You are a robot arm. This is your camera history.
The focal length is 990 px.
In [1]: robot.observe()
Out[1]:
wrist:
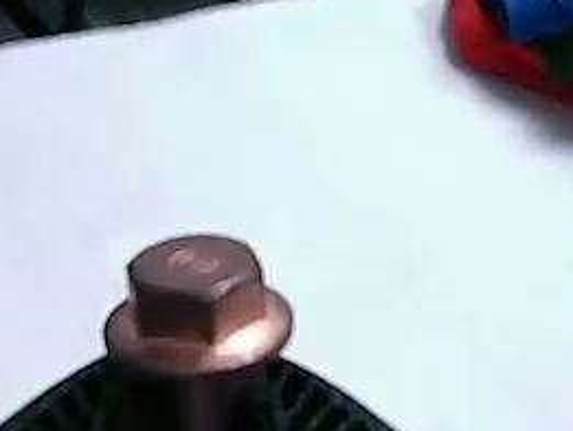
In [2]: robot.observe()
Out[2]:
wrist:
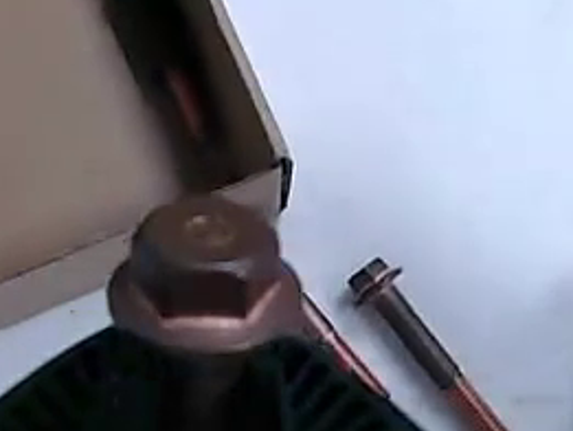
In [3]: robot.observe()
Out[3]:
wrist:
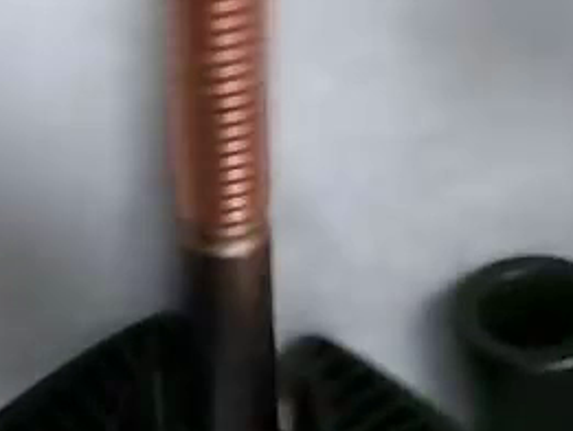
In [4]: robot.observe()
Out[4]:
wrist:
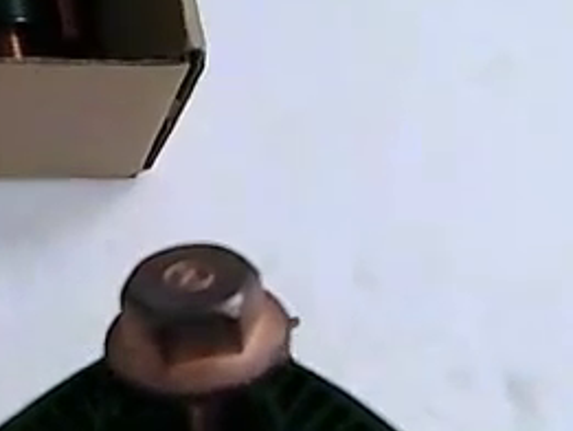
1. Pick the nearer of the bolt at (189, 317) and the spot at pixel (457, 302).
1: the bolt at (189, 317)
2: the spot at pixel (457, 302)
1
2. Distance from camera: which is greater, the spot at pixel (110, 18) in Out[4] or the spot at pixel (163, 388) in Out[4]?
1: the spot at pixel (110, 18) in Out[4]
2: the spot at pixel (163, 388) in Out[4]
1
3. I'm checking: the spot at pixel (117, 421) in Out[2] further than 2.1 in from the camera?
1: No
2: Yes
2
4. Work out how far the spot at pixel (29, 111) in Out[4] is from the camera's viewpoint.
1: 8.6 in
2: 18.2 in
1
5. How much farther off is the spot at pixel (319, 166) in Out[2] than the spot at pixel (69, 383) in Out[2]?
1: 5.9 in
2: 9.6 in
2
